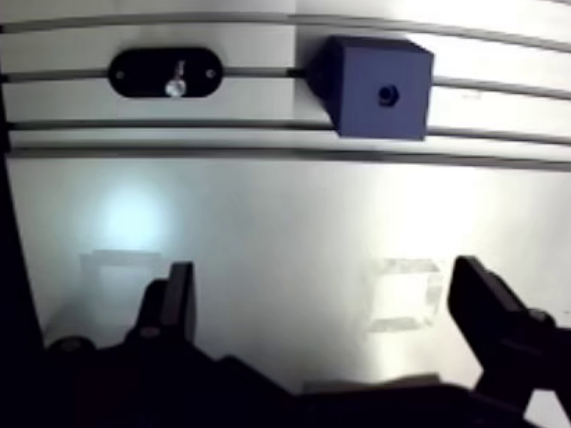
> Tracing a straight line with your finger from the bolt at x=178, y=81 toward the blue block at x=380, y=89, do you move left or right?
Right.
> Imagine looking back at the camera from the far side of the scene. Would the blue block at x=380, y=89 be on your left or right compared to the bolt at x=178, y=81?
Left.
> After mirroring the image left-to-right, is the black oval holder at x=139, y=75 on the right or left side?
Right.
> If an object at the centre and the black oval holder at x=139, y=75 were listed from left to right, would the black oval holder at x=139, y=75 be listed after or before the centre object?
Before.
